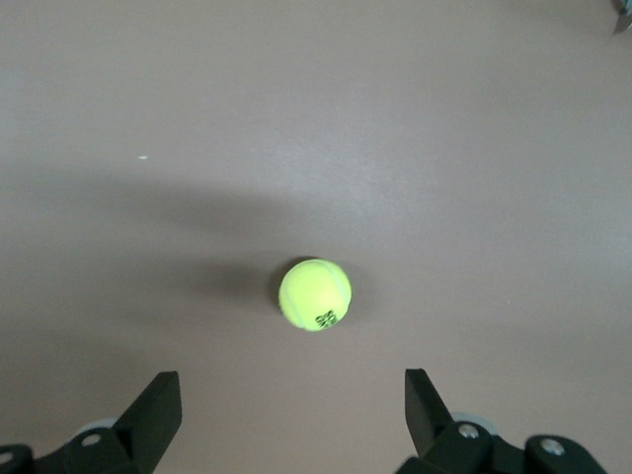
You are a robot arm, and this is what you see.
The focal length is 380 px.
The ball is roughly 0.07 m across.
